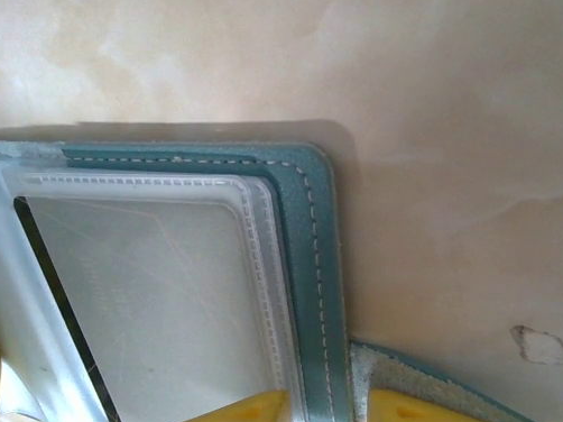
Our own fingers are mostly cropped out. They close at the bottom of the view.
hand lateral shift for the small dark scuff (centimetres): right by 3.6
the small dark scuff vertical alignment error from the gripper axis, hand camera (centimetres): up by 2.4
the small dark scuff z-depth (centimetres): 7.5
